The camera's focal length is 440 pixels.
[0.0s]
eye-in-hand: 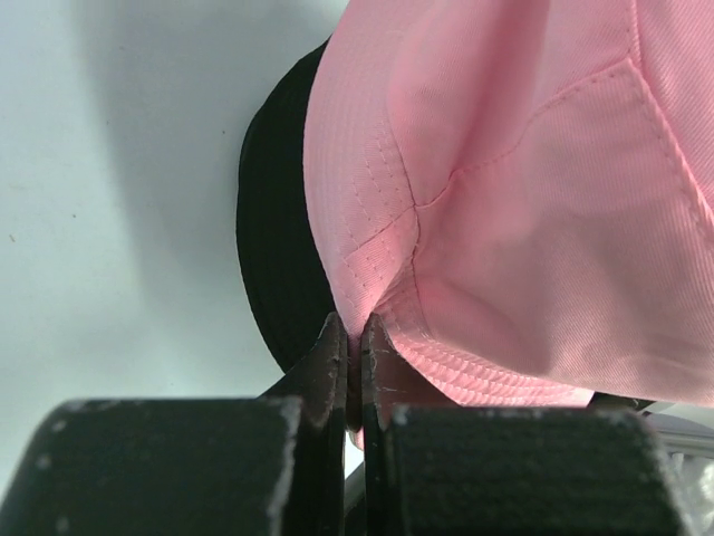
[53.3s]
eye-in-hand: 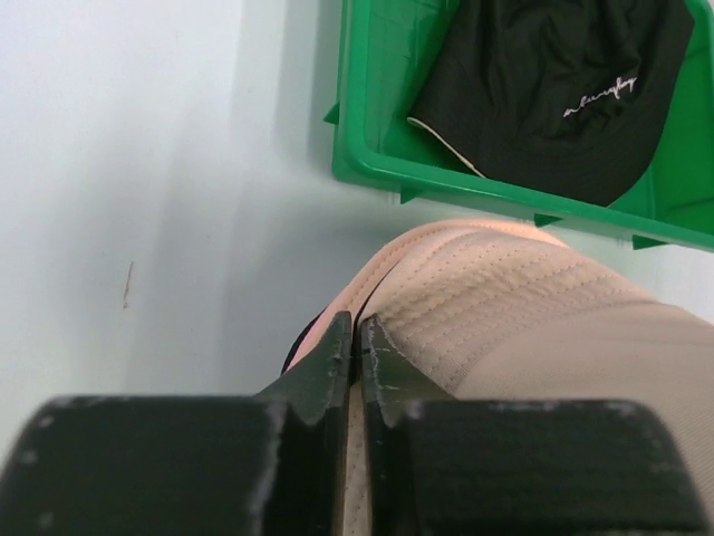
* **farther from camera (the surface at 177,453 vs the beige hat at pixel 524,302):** the beige hat at pixel 524,302
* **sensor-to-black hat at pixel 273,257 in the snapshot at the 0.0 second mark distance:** 21 cm
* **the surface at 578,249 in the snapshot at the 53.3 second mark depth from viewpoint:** 37 cm
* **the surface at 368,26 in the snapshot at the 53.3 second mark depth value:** 24 cm
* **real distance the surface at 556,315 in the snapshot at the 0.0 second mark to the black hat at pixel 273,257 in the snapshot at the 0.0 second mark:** 12 cm
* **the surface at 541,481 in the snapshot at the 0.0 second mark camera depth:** 3 cm
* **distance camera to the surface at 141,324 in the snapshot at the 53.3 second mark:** 23 cm
